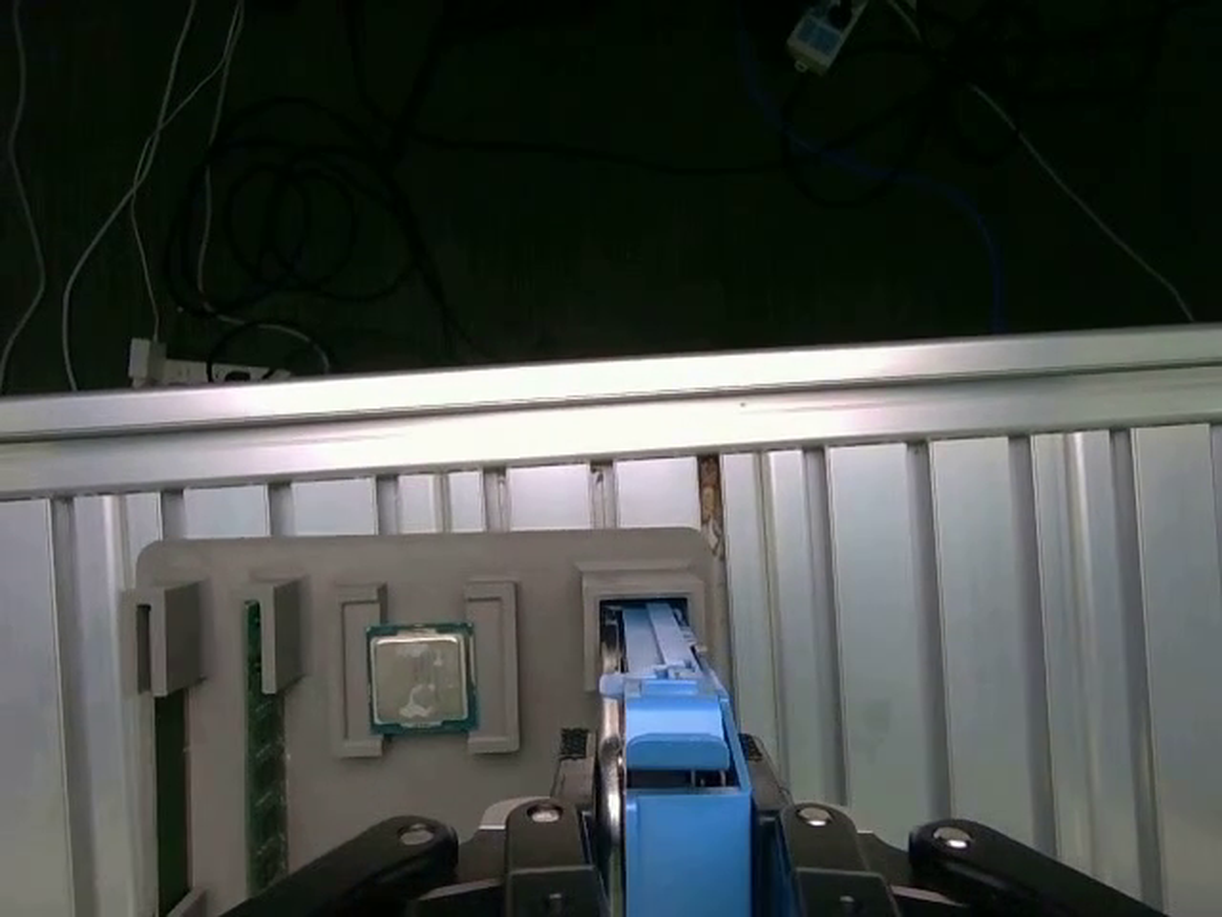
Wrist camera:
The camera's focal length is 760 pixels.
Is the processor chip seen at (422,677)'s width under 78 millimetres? Yes
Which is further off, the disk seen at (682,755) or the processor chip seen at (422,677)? The processor chip
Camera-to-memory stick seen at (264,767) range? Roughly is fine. ~253 millimetres
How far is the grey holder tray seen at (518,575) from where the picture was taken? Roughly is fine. ~272 millimetres
